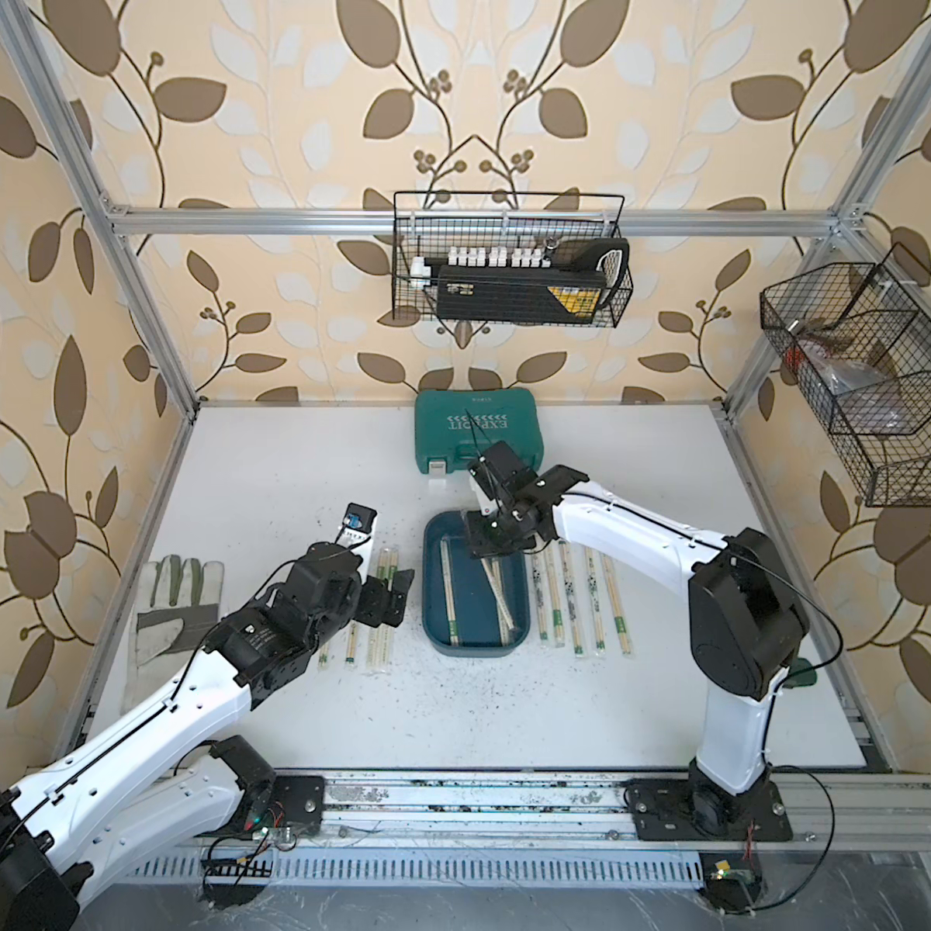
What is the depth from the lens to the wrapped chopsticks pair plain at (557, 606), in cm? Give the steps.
Physical size: about 13.2 cm
Edges: (557, 567), (557, 646)
Apparent size = 646 - 567 = 79 px
Focal length: about 570 px
Depth = focal length * physical size / apparent size = 570 * 13.2 / 79 = 95.2 cm
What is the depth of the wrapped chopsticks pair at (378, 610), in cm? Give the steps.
Physical size: about 21.0 cm
Edges: (376, 673), (381, 547)
Apparent size = sqrt((381 - 376)^2 + (673 - 547)^2) = 126 px
Depth = focal length * physical size / apparent size = 570 * 21.0 / 126 = 95.0 cm
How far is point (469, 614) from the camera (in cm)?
92.5
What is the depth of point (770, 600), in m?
0.53
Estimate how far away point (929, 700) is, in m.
0.79
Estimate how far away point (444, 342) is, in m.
1.13
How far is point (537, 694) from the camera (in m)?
0.85
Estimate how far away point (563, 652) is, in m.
0.89
